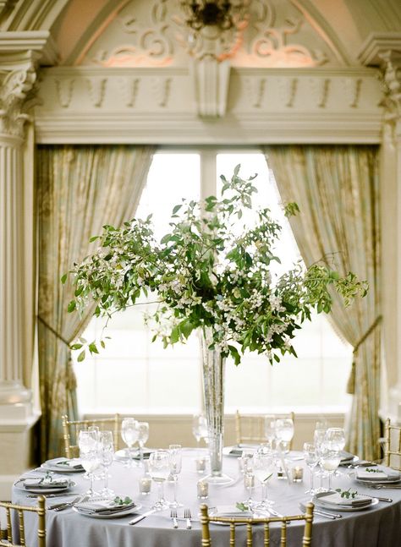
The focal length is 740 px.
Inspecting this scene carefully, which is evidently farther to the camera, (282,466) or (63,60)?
(63,60)

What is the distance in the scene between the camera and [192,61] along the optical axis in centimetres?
541

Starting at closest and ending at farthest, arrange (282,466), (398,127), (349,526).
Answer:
(349,526) → (282,466) → (398,127)

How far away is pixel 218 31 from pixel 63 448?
331cm

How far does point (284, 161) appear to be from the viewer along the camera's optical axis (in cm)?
575

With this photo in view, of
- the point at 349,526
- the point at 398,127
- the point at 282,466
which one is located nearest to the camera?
the point at 349,526

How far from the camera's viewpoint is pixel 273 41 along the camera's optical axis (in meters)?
5.78

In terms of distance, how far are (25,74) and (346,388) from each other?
3324mm

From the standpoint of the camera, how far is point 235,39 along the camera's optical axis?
5.69 m

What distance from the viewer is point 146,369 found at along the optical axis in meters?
5.86

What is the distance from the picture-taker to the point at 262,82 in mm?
5605

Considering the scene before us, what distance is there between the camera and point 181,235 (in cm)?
319

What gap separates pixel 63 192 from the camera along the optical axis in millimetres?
5695

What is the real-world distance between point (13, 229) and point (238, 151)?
1837 millimetres

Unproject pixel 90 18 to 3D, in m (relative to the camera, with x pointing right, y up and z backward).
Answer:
(-0.85, 1.98, -5.73)

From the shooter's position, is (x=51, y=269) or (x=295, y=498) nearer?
(x=295, y=498)

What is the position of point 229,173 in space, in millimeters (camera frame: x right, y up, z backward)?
(231, 791, -5863)

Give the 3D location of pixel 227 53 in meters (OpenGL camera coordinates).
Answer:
(0.21, 1.65, -5.54)

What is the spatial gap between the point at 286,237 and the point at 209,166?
82 cm

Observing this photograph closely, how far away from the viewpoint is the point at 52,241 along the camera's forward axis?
5.69 m

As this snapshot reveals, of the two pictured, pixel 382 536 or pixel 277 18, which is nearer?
pixel 382 536

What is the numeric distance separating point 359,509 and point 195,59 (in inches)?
140

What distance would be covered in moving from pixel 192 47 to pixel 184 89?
1.01ft
